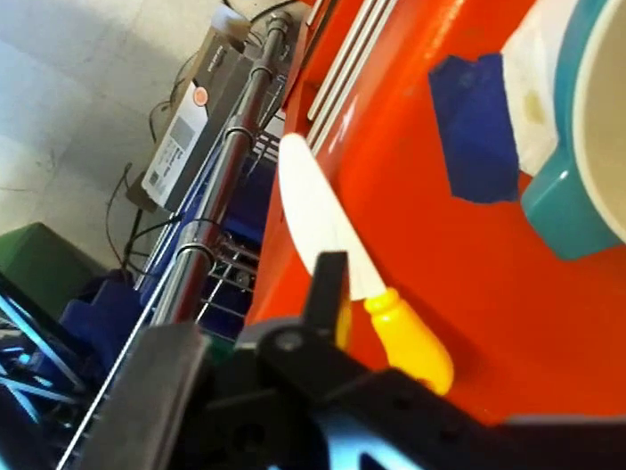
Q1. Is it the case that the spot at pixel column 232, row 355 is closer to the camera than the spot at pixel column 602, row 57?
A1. yes

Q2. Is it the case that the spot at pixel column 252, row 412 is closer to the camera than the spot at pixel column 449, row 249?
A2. yes

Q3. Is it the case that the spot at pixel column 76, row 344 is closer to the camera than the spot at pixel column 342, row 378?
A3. no

